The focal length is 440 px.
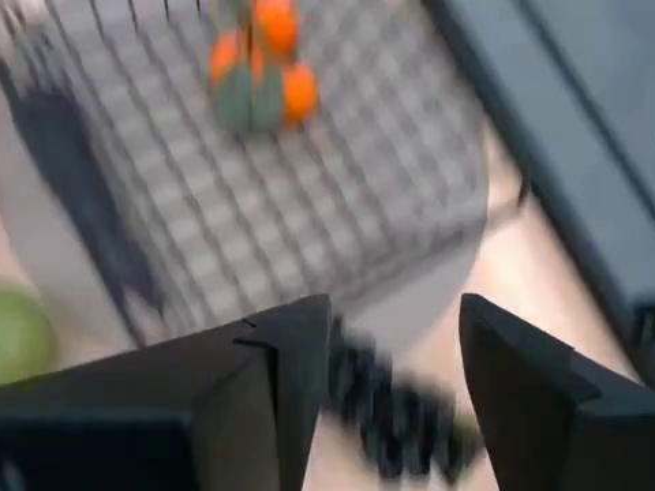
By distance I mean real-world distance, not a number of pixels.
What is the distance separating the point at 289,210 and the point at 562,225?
8.91 inches

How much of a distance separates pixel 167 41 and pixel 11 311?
0.22 m

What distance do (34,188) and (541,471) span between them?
1.091 ft

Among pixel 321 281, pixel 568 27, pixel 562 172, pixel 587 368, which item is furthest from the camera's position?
pixel 568 27

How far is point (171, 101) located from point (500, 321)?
31.6 centimetres

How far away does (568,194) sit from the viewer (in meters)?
0.37

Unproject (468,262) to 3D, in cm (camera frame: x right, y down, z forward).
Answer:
(11.7, 1.4, 36.2)

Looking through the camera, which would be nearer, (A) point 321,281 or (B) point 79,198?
(B) point 79,198

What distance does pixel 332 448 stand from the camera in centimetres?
31.2

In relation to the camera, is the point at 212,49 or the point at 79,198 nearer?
the point at 79,198

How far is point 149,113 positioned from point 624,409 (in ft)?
1.12

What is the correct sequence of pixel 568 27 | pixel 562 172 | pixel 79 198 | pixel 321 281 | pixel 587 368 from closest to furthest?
pixel 587 368
pixel 79 198
pixel 321 281
pixel 562 172
pixel 568 27

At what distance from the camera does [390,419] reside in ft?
0.89

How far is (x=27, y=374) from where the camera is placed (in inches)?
9.43

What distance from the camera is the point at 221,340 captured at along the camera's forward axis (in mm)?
66

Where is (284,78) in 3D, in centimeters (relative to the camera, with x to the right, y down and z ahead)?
(-3.1, -12.1, 32.1)

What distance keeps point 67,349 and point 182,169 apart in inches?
5.53

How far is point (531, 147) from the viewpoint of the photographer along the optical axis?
38.7 cm

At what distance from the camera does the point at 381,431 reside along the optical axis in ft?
0.90

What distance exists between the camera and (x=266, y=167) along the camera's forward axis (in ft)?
1.12

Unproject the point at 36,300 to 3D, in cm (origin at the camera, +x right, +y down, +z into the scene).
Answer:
(-16.6, 3.2, 25.8)

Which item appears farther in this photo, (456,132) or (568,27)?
(568,27)

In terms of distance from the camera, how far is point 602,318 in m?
0.36
